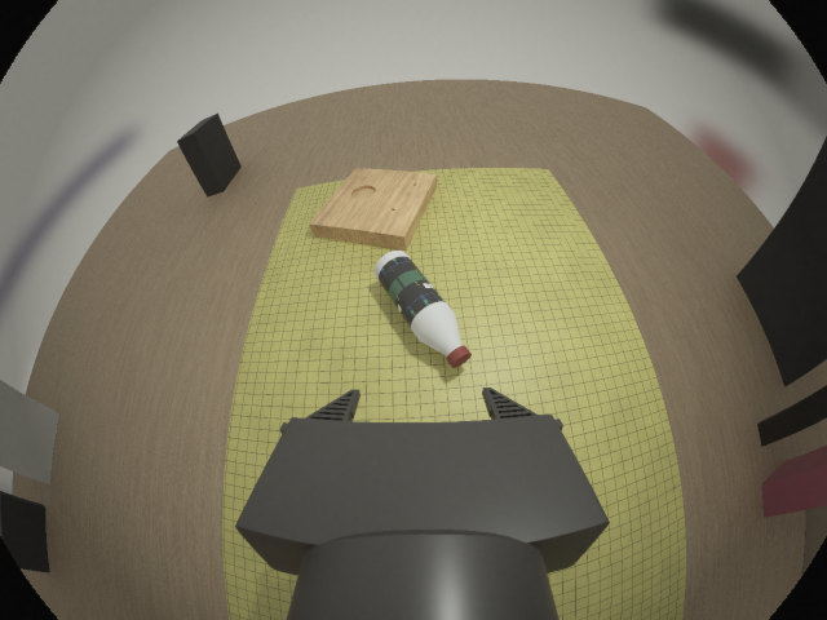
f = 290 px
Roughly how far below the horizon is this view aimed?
57 degrees
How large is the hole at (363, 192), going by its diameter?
52mm
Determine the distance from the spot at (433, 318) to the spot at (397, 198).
299mm
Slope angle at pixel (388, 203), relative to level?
0 degrees
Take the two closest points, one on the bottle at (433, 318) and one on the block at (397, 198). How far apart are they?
45mm
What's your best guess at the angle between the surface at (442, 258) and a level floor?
0 degrees
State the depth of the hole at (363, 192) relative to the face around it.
9mm
